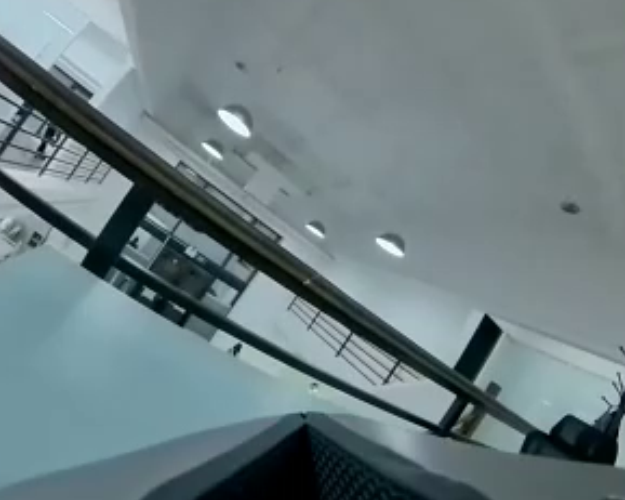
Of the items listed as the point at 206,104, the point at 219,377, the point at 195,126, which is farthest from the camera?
the point at 195,126

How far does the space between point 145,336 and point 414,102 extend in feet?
11.905

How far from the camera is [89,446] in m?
0.226

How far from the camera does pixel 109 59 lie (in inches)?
168.78

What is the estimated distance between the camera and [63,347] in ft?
1.054

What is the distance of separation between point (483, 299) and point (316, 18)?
4674mm

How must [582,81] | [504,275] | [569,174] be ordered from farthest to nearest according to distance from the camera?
1. [504,275]
2. [569,174]
3. [582,81]

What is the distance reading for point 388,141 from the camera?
4090 mm

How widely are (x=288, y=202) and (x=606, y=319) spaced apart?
600.2 cm

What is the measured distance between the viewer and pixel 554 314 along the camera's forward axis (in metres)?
3.779

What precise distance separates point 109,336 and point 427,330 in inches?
225.52

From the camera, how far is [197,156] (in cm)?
675.3

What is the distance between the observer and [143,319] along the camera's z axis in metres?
0.561

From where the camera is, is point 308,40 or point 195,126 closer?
point 308,40

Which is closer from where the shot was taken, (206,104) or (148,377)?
(148,377)

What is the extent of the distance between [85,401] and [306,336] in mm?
6679

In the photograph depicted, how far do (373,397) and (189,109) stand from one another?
19.885ft

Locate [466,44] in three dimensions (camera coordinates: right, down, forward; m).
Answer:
(1.366, -1.822, 2.462)

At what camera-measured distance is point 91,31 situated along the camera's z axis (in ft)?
13.284

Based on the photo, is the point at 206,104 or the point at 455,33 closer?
the point at 455,33

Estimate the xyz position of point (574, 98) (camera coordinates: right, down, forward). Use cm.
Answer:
(227.1, -130.5, 223.9)

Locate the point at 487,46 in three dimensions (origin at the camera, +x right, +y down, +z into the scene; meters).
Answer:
(1.521, -1.758, 2.363)

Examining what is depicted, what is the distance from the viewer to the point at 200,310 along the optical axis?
0.779m
